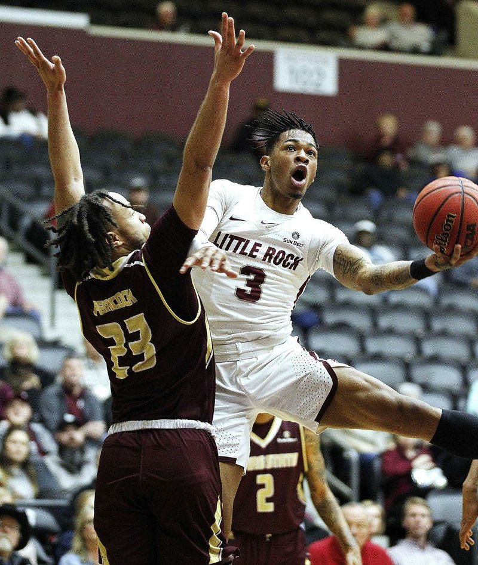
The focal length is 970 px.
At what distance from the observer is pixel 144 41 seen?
16594 mm

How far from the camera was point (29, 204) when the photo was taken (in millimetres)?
11938

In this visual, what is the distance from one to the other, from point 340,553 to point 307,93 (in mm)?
12204

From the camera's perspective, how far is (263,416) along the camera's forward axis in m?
5.83

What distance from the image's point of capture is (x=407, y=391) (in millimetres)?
9180

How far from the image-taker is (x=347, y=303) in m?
11.6

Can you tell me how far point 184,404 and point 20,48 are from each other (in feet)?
5.89

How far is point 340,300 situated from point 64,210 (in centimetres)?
840

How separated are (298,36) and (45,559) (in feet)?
42.2

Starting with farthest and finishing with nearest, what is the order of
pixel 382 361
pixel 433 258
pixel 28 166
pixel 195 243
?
1. pixel 28 166
2. pixel 382 361
3. pixel 433 258
4. pixel 195 243

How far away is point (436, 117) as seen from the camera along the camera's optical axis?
59.8 ft

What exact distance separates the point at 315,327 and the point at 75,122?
758 cm

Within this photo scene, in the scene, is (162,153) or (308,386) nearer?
(308,386)

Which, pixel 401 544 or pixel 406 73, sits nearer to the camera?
pixel 401 544

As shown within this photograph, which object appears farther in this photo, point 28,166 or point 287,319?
point 28,166

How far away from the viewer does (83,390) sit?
27.8 feet

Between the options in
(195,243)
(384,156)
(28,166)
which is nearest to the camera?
(195,243)

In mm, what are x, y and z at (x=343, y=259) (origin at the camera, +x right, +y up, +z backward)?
(523, 116, -4824)

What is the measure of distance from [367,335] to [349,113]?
7.86 meters

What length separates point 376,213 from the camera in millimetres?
14461

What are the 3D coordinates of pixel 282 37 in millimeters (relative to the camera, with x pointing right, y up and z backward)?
(788, 4470, -17594)

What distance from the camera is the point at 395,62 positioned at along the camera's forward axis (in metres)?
17.9

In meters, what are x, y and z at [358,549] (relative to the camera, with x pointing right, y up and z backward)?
(0.71, -1.59, -5.75)
